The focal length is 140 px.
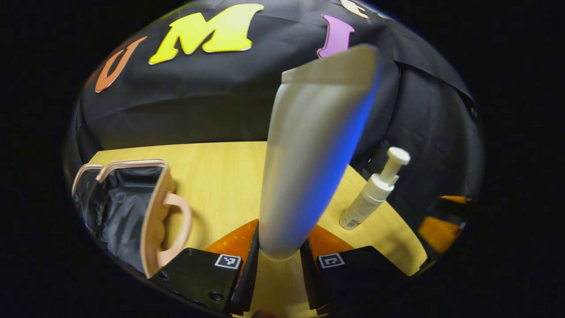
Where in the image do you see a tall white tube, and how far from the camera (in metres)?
[314, 149], 0.054 metres

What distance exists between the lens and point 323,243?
0.090 m

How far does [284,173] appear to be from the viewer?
2.58 inches

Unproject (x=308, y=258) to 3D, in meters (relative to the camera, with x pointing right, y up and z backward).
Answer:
(0.018, -0.074, -0.073)

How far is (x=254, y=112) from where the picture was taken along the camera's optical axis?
1.370ft

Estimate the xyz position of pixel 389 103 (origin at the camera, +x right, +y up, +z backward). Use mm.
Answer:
(517, 317, -467)

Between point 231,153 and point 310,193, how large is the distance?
0.371m

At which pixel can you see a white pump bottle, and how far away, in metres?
(373,192), 0.163 metres

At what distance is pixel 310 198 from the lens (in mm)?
64

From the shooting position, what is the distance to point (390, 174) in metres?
0.146

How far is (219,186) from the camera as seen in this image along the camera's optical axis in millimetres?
275

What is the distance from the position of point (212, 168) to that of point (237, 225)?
18.8 centimetres

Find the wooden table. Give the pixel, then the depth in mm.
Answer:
[220, 185], 278 mm

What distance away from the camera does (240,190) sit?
27.6cm

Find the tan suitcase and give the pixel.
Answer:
(132,208)

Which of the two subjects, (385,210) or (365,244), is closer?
(365,244)

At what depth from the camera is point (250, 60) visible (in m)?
0.300

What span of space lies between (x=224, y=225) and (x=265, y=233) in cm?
14.7

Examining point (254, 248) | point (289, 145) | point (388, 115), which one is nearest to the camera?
point (289, 145)

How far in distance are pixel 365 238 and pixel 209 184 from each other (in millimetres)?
344

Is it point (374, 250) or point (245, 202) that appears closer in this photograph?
point (374, 250)
